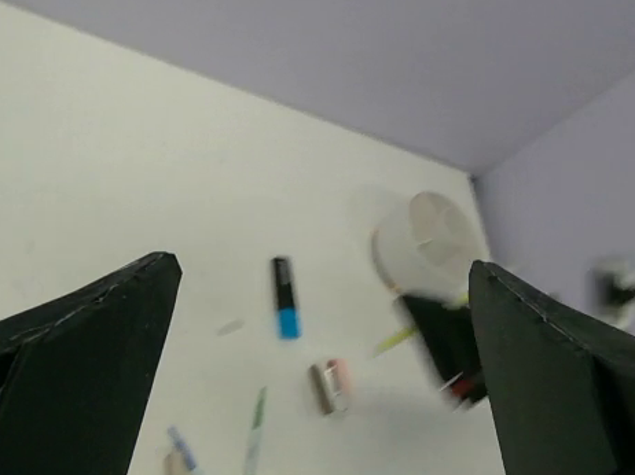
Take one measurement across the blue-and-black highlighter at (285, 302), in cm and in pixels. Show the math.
Actual span ≈ 10.6 cm
Endpoints: (281, 256), (290, 340)
Apparent span = √((290 - 281)² + (340 - 256)²) = 84 px
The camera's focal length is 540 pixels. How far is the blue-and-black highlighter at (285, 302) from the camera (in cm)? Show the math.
Depth = focal length × actual span / apparent span = 540 × 10.6 / 84 = 68.1 cm
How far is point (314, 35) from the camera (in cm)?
74.5
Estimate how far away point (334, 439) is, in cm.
62.3
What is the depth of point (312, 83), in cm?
82.6
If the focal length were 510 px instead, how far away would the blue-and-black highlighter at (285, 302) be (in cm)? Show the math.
Depth = focal length × actual span / apparent span = 510 × 10.6 / 84 = 64.4 cm
